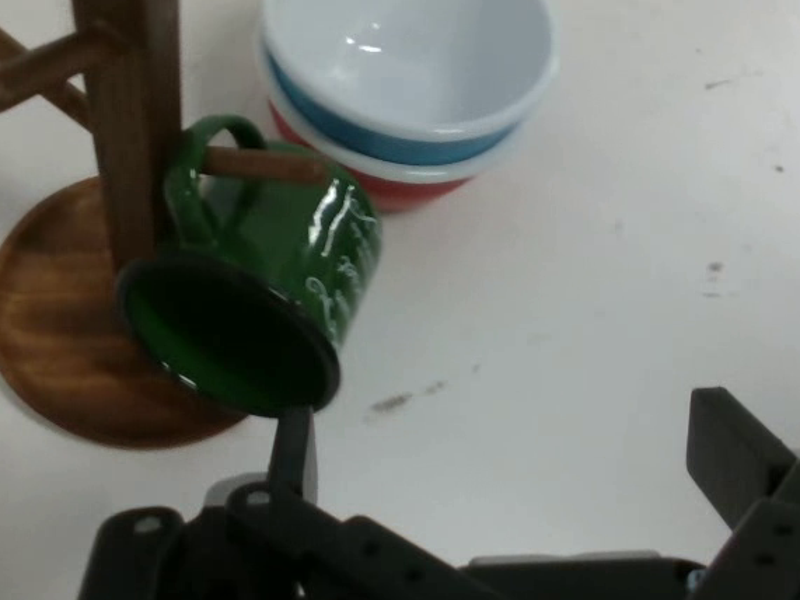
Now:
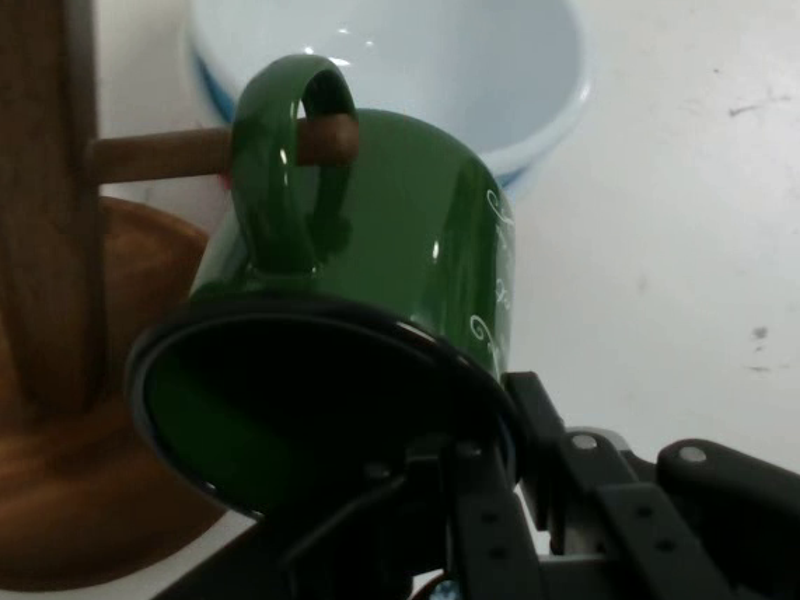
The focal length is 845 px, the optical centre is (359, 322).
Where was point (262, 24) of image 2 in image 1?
[314, 21]
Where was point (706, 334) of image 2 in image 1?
[667, 266]
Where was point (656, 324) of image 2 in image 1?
[625, 257]
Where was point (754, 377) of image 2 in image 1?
[705, 300]
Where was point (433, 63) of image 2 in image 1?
[446, 49]
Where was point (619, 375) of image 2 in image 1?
[591, 295]
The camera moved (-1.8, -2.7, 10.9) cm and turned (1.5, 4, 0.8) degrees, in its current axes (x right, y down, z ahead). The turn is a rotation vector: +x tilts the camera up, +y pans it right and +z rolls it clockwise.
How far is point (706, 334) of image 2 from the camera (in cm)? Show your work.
In image 1: (667, 266)
Lens distortion: small
Corrected for the turn = (667, 266) rotated by (-1.5, -4, -0.8) degrees = (601, 285)
Parallax in x = 601 − 706 = -105 px
Pixels from centre = 601 − 359 = 242 px
Depth = (focal length × move right − pixels from centre × move ahead) / parallax = (845 × (-1.8) − 242 × 10.9) / (-105) = (-1521 − 2637.8) / (-105) = -4158.8 / (-105) = 39.6 cm
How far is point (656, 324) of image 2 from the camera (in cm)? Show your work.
In image 1: (625, 257)
Lens distortion: small
Corrected for the turn = (625, 257) rotated by (-1.5, -4, -0.8) degrees = (560, 277)
Parallax in x = 560 − 656 = -96 px
Pixels from centre = 560 − 359 = 201 px
Depth = (focal length × move right − pixels from centre × move ahead) / parallax = (845 × (-1.8) − 201 × 10.9) / (-96) = (-1521 − 2190.9) / (-96) = -3711.9 / (-96) = 38.7 cm
